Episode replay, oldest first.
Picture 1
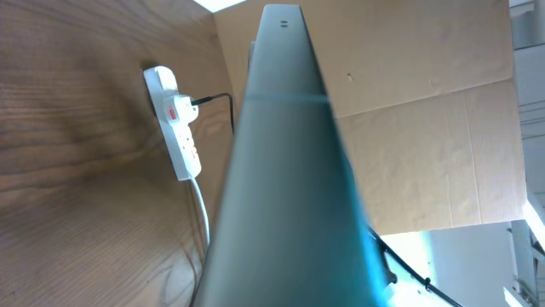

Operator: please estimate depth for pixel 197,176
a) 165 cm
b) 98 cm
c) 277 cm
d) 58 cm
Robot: d
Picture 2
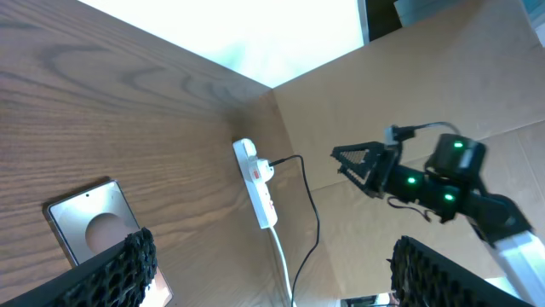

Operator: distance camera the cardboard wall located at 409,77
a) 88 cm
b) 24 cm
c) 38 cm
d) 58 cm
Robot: a
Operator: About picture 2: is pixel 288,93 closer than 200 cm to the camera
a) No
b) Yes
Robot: b
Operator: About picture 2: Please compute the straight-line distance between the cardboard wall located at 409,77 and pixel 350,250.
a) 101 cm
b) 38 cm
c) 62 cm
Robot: c
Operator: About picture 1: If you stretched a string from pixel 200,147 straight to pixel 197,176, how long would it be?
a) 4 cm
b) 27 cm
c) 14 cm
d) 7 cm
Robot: d
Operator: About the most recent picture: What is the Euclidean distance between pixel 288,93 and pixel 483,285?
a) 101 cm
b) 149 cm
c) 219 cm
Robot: a
